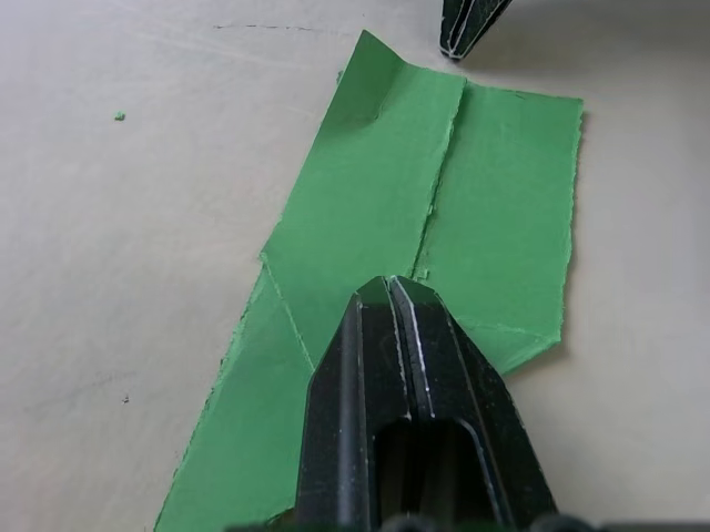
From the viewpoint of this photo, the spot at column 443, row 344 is 2.7 inches away.
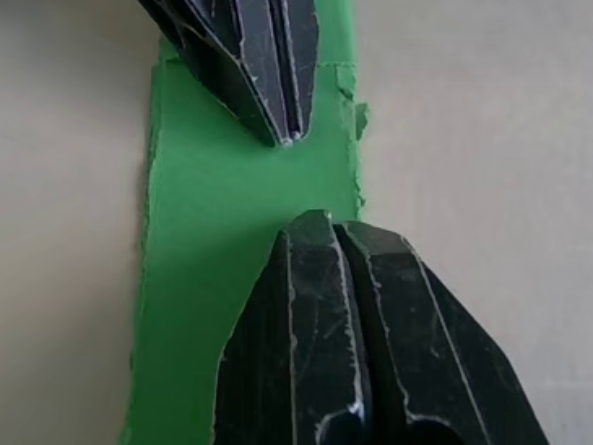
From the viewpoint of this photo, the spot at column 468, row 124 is 4.6 inches away.
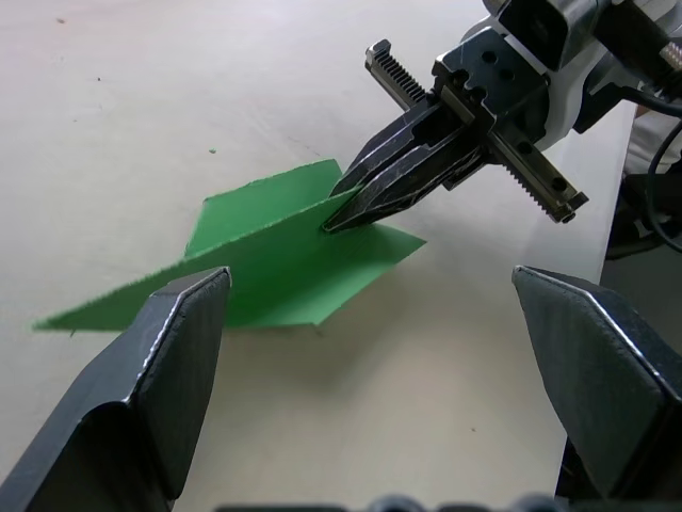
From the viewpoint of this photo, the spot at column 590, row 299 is 2.9 inches away.
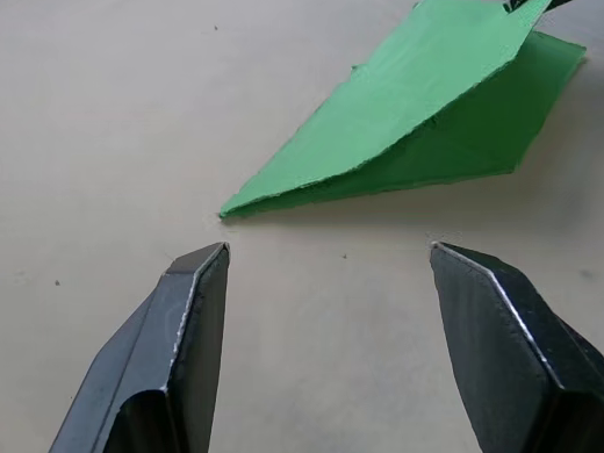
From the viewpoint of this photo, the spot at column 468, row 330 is 3.2 inches away.
